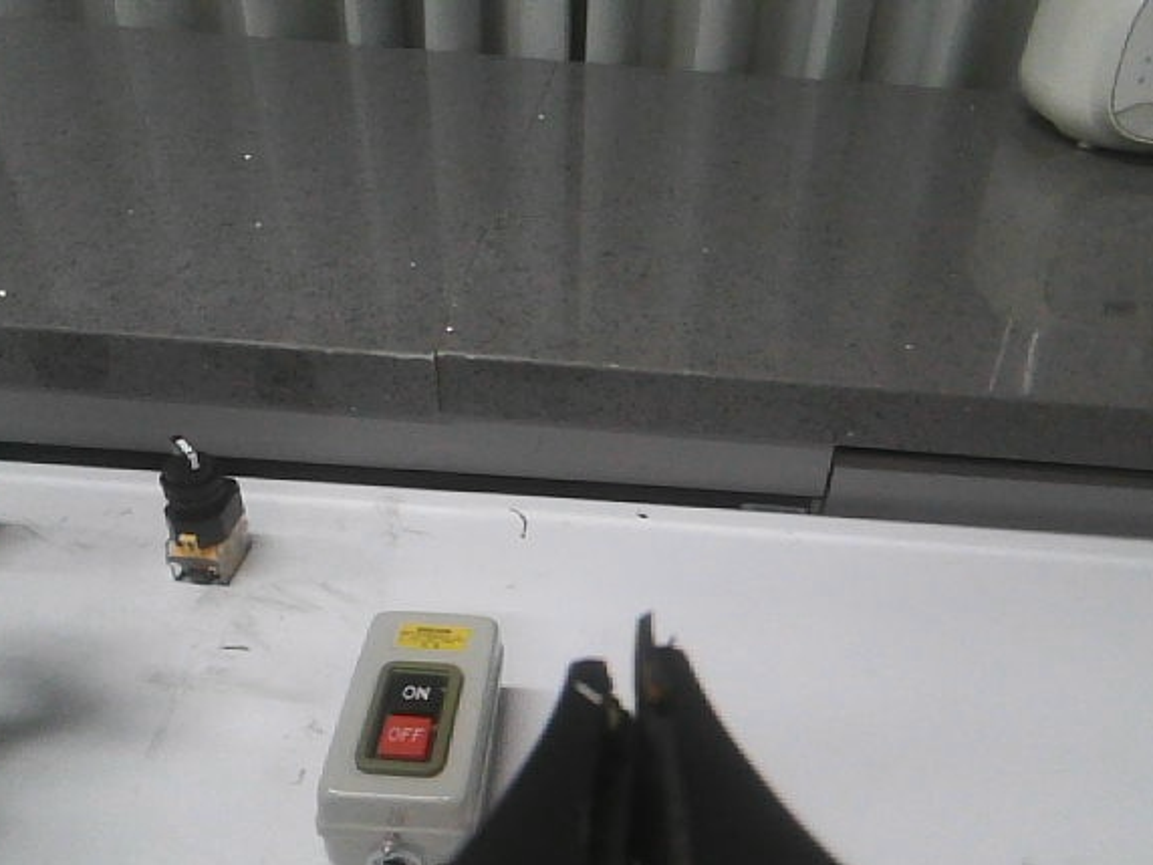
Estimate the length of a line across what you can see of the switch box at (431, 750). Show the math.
Actual size: about 5.8 cm
Opposite edges: (334, 739), (488, 757)
Size in the image = sqrt((488 - 334)^2 + (757 - 739)^2) = 155 px
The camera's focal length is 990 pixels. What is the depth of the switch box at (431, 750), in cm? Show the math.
Distance = focal length * actual size / size in the image = 990 * 5.8 / 155 = 37.0 cm
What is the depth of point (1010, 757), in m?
0.449
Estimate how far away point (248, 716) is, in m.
0.443
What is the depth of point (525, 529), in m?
0.559
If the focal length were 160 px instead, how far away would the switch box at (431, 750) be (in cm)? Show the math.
Distance = focal length * actual size / size in the image = 160 * 5.8 / 155 = 6.0 cm
